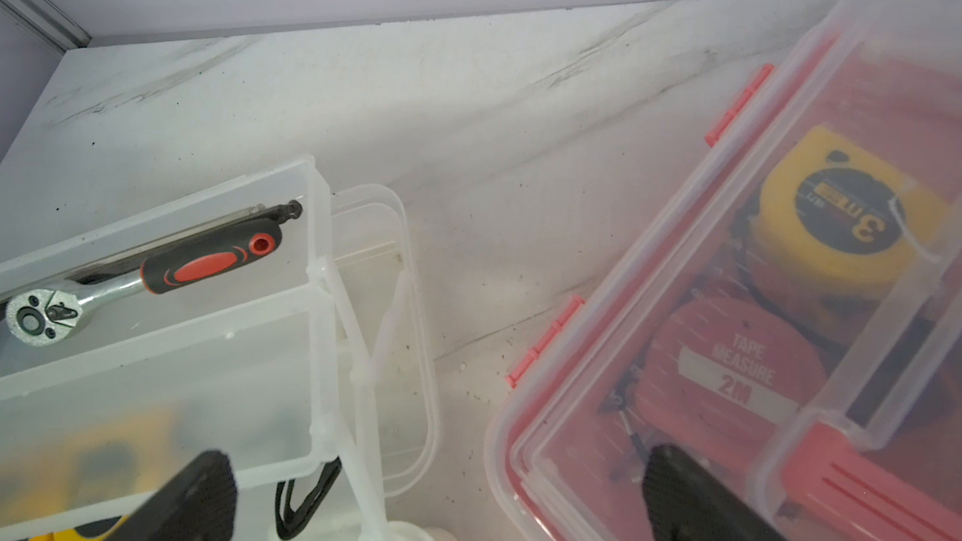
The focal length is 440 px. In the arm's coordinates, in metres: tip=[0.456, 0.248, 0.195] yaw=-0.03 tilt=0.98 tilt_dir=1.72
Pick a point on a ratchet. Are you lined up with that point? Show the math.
Ratchet: at (138, 278)
Spot straight below the gripper: (522, 479)
Gap right in the picture ≈ -0.191 m
Gap up in the picture ≈ 0.089 m
Picture right, in the arm's axes = (cos(yaw), sin(yaw)) = (cos(-0.03), sin(-0.03)) = (1.000, -0.030)
Picture up, in the arm's axes = (-sin(yaw), cos(yaw)) = (0.030, 1.000)
Move = gap right · picture right + gap up · picture up = -0.191 · (1.000, -0.030) + 0.089 · (0.030, 1.000) = (-0.188, 0.095) m
New position = tip + move = (0.456, 0.248) + (-0.188, 0.095) = (0.268, 0.343) m
Distance to move = √((-0.188)² + 0.095²) = 0.211 m
Lined up (within 0.02 m)? 0.211 ≥ 0.02, so no
